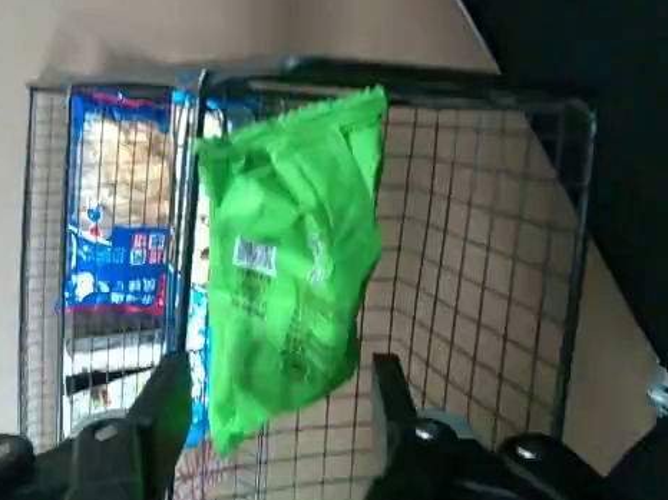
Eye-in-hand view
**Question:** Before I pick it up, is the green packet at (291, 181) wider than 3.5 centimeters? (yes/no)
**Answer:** yes

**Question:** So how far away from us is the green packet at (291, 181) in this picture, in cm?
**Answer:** about 15.4 centimeters

